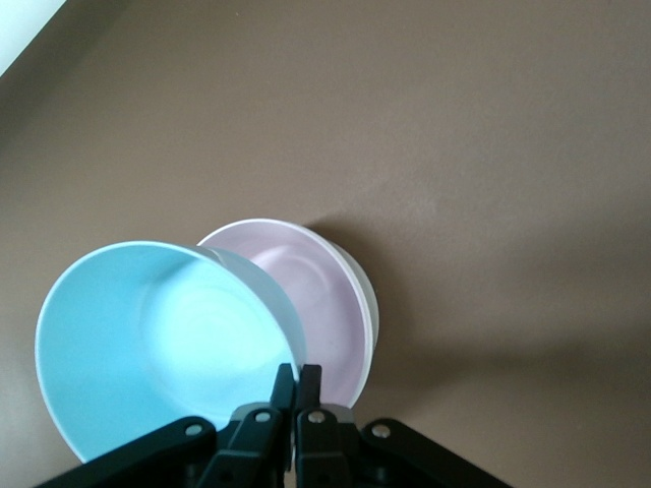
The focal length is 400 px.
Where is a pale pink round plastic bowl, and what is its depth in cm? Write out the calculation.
Pixel: (329, 289)
Endpoints: (252, 220), (368, 369)
Span in the image = √((368 − 252)² + (369 − 220)²) = 189 px
Real span ≈ 11.0 cm
Depth = focal length × real span ÷ span in the image = 400 × 11.0 ÷ 189 = 23.3 cm
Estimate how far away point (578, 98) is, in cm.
18.9
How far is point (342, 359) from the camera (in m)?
0.238
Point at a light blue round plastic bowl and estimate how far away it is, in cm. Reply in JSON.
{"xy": [159, 332], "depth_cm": 19.3}
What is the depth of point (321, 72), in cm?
24.9
